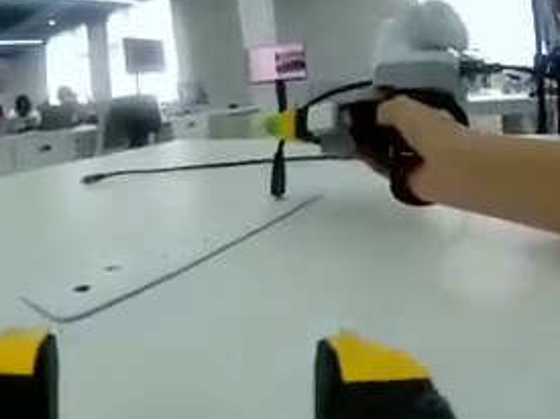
**Question:** I want to know how far the surface at (x=237, y=29) is from the camera.
A. 3.7 feet
B. 2.0 feet
C. 12.7 feet
D. 6.9 feet
**Answer:** C

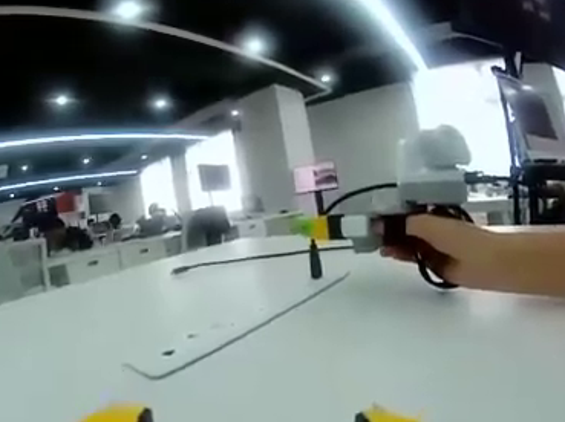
**Question:** I want to know how far the surface at (x=314, y=248) is from the camera.
A. 0.8 feet
B. 2.1 feet
C. 1.3 feet
D. 3.4 feet
**Answer:** C

